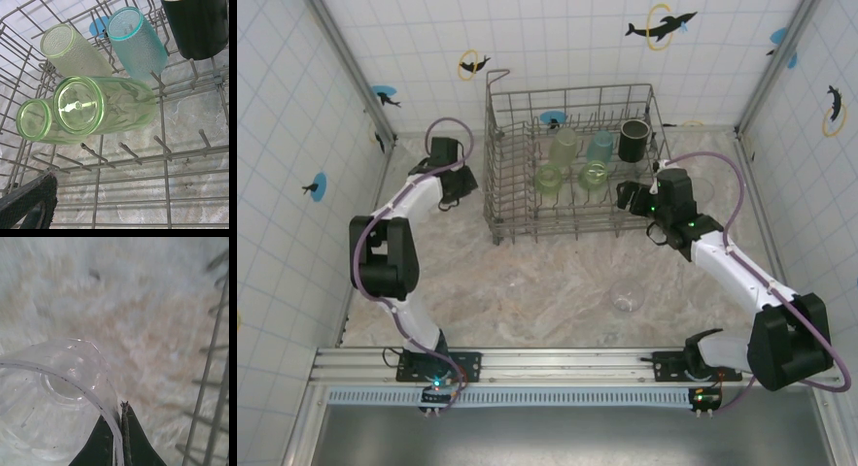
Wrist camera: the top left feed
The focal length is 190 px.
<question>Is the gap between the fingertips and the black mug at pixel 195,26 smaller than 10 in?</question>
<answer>Yep.</answer>
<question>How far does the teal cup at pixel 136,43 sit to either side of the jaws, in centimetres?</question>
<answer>Left by 1.3 cm.</answer>
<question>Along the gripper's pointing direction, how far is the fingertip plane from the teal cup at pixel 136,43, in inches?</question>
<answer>7.7 in.</answer>
